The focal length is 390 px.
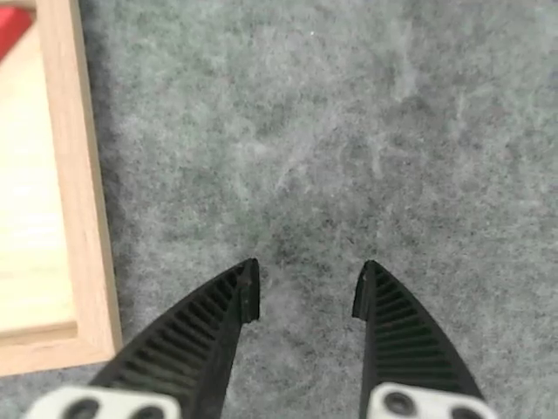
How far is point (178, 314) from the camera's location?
10.0 cm

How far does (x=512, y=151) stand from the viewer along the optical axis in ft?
0.48

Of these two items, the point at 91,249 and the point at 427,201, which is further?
the point at 427,201

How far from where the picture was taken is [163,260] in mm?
135

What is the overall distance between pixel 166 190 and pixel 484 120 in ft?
0.38

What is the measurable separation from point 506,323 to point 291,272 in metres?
0.09

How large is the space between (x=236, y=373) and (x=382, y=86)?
0.369 feet

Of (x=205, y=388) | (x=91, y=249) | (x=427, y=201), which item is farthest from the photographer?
(x=427, y=201)

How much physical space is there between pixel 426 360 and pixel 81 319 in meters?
0.10

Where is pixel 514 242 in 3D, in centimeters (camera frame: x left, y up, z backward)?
(-9.1, -1.4, -15.0)

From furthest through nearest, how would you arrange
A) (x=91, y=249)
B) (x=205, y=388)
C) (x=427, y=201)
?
(x=427, y=201) → (x=91, y=249) → (x=205, y=388)

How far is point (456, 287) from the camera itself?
148 millimetres

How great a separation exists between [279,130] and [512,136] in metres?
0.09

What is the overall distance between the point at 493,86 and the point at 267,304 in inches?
4.45

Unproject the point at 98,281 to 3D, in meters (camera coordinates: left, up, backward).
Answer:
(0.054, -0.024, -0.123)

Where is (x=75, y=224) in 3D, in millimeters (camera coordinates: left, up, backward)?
(61, -6, -123)

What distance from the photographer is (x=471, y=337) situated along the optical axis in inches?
5.92

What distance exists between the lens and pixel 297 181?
13.8cm

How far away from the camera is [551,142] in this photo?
149 mm

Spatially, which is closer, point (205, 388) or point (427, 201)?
point (205, 388)

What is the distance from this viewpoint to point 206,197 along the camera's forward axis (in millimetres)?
135

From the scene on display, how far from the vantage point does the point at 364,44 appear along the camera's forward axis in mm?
137

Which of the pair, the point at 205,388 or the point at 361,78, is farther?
the point at 361,78
